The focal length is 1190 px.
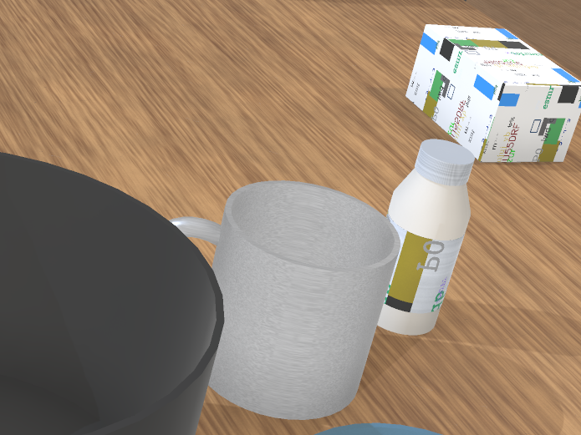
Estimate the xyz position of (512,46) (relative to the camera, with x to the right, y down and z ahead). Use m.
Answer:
(0.181, -0.140, 0.971)

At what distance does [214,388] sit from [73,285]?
100 millimetres

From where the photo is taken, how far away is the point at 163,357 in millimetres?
496

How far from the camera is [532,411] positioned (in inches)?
24.80

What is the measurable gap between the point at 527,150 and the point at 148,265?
0.501 m

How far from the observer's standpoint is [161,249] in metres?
0.488

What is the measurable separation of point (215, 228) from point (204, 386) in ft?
0.556

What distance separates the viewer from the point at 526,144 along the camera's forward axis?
0.923m

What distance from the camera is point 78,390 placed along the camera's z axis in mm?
543

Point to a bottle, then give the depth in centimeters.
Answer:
[427,235], 64.0 centimeters

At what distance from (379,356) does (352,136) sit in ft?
0.964

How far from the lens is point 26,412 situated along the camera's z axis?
0.534 metres

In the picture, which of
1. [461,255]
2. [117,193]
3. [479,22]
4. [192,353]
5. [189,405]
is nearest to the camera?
[189,405]

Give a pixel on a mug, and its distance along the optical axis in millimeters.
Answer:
(293, 306), 547 millimeters

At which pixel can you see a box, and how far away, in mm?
(496,94), 893 mm

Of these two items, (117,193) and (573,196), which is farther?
(573,196)

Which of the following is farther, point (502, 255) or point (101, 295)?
point (502, 255)

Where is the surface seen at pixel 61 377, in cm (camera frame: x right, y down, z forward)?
(-10.5, 7.4, 54.5)

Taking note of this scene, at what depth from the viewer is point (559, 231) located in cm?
83.5

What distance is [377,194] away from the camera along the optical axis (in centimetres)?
82.3
